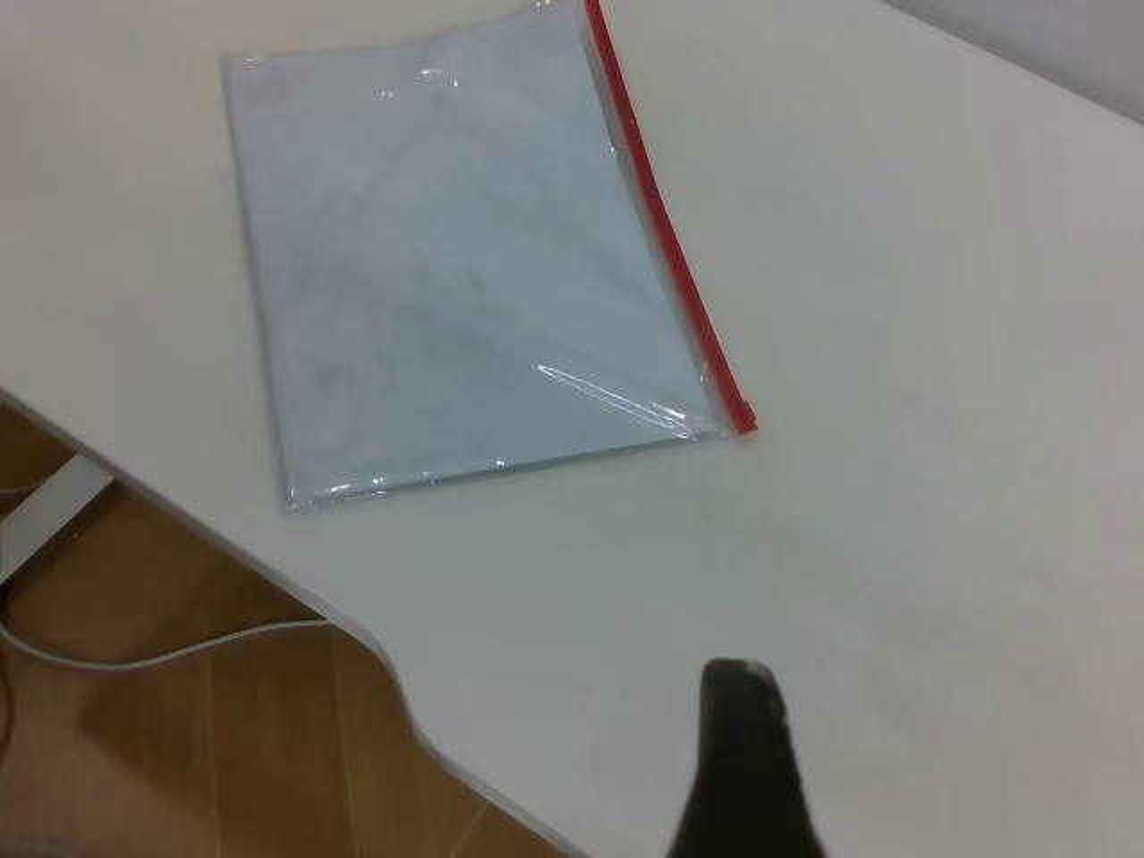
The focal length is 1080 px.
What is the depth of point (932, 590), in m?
0.518
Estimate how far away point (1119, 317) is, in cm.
61.9
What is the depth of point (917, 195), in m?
0.655
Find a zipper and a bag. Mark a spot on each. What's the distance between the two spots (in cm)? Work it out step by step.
Zipper: pixel (662, 235), depth ≈ 61.8 cm
Bag: pixel (447, 267), depth ≈ 59.2 cm
Offset in the image plane ≈ 12.1 cm
Depth offset = 61.8 − 59.2 = 2.6 cm
Distance = √(offset in the image plane² + depth offset²) = √(12.1² + 2.6²) = 12.4 cm
